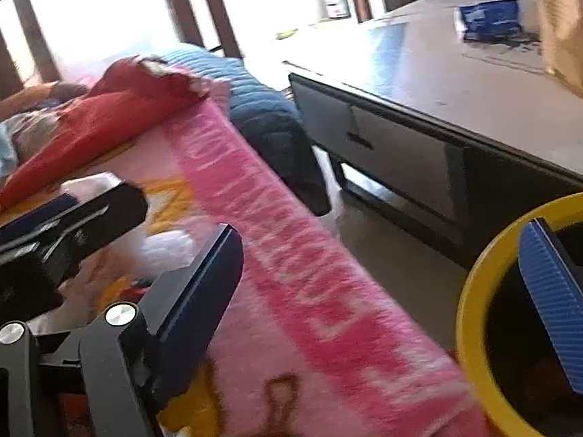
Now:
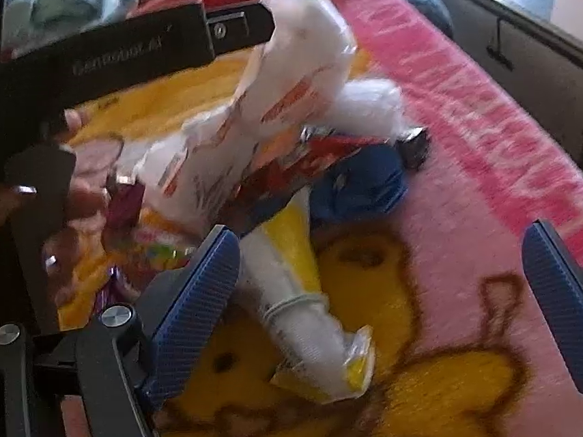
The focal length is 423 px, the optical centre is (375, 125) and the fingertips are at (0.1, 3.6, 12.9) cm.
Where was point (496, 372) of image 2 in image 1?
out of view
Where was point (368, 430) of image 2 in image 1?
out of view
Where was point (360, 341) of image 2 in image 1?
out of view
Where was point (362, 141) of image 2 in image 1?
[149, 289]
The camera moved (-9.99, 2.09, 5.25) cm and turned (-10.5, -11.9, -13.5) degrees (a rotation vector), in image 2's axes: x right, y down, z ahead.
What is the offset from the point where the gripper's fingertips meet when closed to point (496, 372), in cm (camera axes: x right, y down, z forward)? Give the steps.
In image 1: out of view, so can't triangulate
Depth: about 15.6 cm
Right of the camera: about 5.3 cm
Down from the camera: about 10.8 cm
From the fingertips = (right, down, depth) - fingertips = (5.3, 10.8, 15.6) - (0.1, 3.6, 12.9) = (5.2, 7.2, 2.7) cm
Is that point where the fingertips would close? no
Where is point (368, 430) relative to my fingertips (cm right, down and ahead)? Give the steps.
In image 1: out of view, so can't triangulate
Depth: about 14.2 cm
Right of the camera: about -0.3 cm
Down from the camera: about 12.7 cm
From the fingertips = (right, down, depth) - fingertips = (-0.3, 12.7, 14.2) - (0.1, 3.6, 12.9) = (-0.4, 9.1, 1.3) cm
Is that point where the fingertips would close? no
